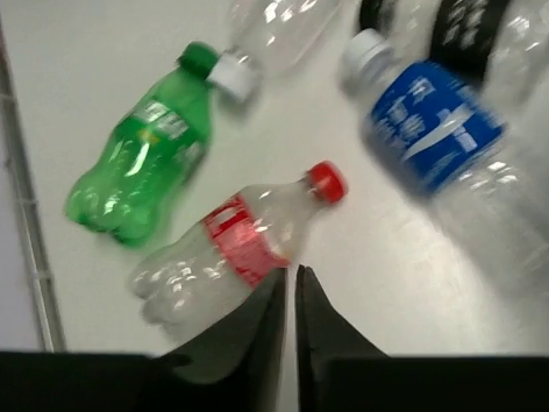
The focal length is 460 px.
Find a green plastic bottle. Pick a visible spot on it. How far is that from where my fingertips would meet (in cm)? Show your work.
Where the fingertips would meet: pixel (291, 279), depth ≈ 14.9 cm
Green plastic bottle: pixel (154, 150), depth ≈ 30.3 cm
Ahead = object depth − fingertip depth = 30.3 − 14.9 = 15.4 cm
Right of the fingertips ≈ -9.8 cm
Down from the fingertips ≈ -6.8 cm
Distance = √(ahead² + right² + down²) = √(15.4² + (-9.8)² + (-6.8)²) = 19.5 cm
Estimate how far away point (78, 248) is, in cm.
35.9
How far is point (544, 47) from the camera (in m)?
0.274
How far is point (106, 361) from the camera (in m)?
0.034
